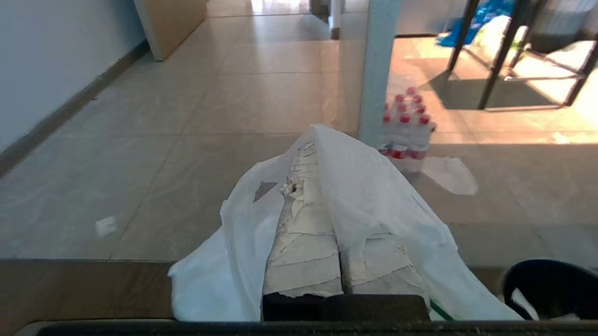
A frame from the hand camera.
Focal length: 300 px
Estimate how far from the lens the point at 101,62 is. I need it in meters. Digits only. 1.68
Please report the distance between the lens and the point at 464,80. I need it in meters. Digits only. 1.61
Give the depth of the point at 138,303 relative to the camera. I need it in meters. Digits only. 0.76
Which of these is closer to the viewer: the point at 271,67 or the point at 167,241? point at 167,241
Tell me the distance from the viewpoint to the point at 393,83. I need it in meters. Digits only. 1.16
Work out how far the point at 459,70 is from the camera's viewpoint. I need it in meters. Digits only. 1.69
In the actual world, the point at 271,67 is how far from the point at 101,62, in meters? Digits only. 0.95
